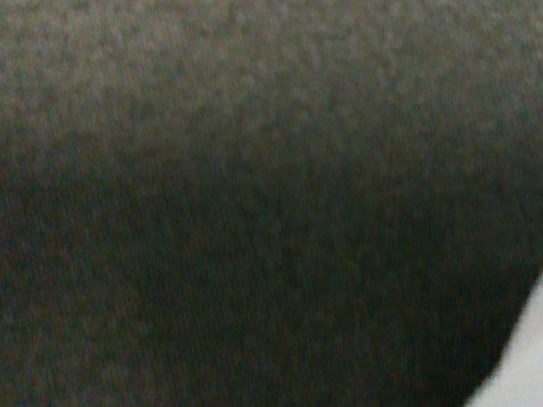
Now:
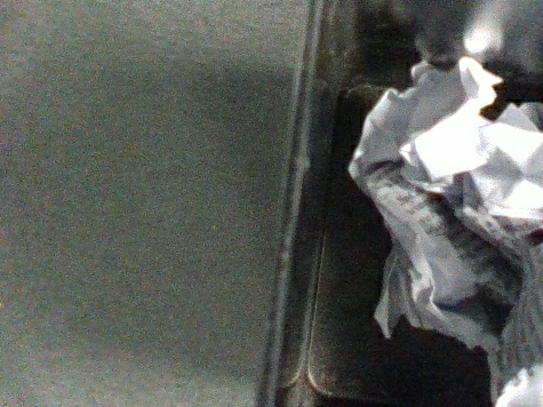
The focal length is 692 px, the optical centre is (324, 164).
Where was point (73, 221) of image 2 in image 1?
out of view
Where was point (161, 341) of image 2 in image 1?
out of view
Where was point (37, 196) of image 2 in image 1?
out of view
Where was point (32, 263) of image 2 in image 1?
out of view
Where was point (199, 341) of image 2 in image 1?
out of view
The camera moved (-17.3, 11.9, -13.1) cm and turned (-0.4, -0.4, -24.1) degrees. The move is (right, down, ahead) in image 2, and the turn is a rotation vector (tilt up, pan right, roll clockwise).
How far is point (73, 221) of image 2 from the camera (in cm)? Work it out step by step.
Same point in image 1: out of view, so can't triangulate
Estimated depth ≈ 20.6 cm
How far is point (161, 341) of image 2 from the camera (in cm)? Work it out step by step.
Same point in image 1: out of view, so can't triangulate
Estimated depth ≈ 20.6 cm
